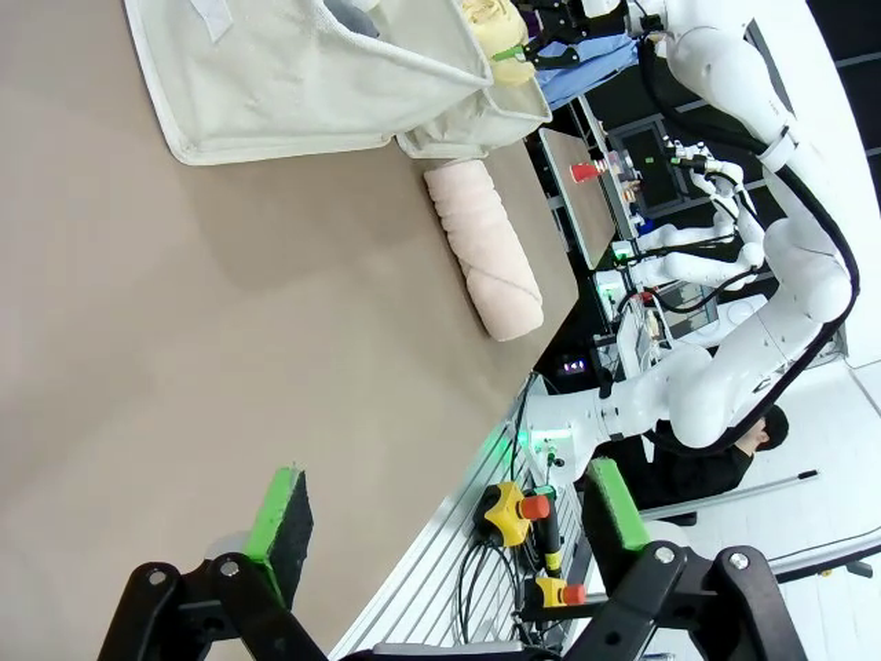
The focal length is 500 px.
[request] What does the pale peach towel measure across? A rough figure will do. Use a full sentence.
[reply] In reality, the pale peach towel is 3 inches wide.
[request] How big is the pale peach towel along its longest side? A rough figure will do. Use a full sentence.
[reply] Judging from the image, the pale peach towel is about 8 inches long.
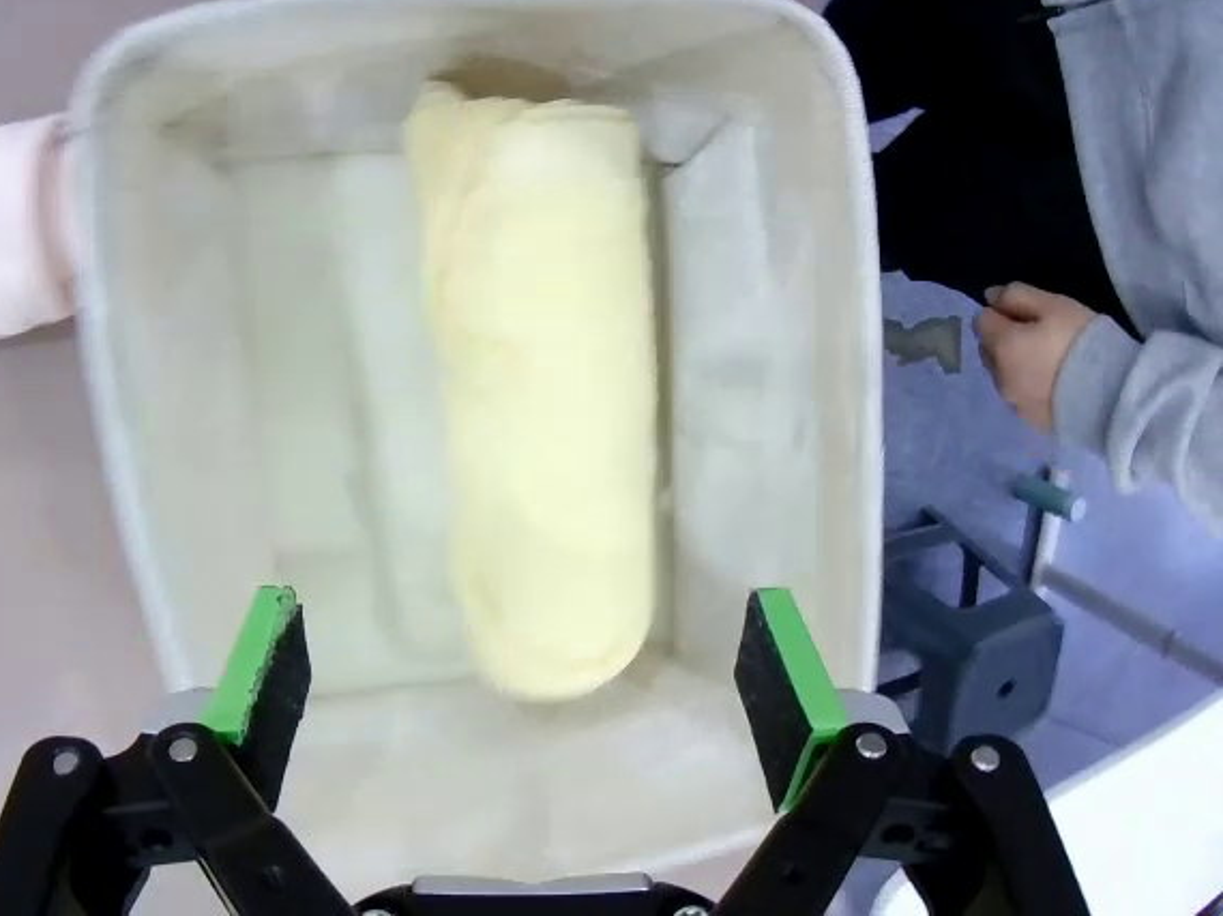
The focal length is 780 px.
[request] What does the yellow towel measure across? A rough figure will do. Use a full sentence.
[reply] In reality, the yellow towel is 3 inches wide.
